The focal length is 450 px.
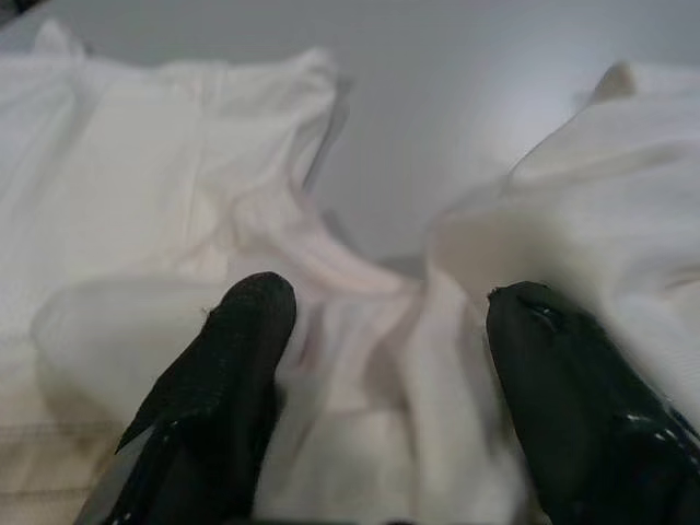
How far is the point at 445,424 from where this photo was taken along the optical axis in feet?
0.266

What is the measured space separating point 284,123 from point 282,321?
0.153 meters

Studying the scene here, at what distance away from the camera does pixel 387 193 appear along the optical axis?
19.9cm

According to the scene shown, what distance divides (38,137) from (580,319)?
0.938 feet

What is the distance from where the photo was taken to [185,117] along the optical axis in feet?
0.756

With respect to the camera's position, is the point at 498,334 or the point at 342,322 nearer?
the point at 498,334

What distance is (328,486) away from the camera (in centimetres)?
7.9

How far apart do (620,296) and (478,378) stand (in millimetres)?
31

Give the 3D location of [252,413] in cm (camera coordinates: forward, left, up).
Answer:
(6.9, 1.6, -2.3)

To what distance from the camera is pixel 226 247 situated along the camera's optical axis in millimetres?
178

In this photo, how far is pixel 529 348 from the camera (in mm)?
76

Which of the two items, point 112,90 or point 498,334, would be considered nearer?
point 498,334

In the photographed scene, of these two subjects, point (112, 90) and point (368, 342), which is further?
point (112, 90)

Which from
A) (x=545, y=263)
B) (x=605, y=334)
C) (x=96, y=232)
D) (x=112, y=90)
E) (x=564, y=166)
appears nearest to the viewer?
(x=605, y=334)

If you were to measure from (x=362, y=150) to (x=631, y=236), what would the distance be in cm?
14.4

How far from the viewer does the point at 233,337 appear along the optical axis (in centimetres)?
7.2

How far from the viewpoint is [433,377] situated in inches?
3.44

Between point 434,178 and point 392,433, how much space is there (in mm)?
137

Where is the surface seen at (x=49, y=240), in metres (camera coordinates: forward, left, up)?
(0.203, 0.139, 0.011)

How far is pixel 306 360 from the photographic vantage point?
0.101 meters

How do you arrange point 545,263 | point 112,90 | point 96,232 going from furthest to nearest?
point 112,90
point 96,232
point 545,263

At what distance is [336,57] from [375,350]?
0.205 meters

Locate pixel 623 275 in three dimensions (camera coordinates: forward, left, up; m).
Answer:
(0.085, -0.052, -0.002)
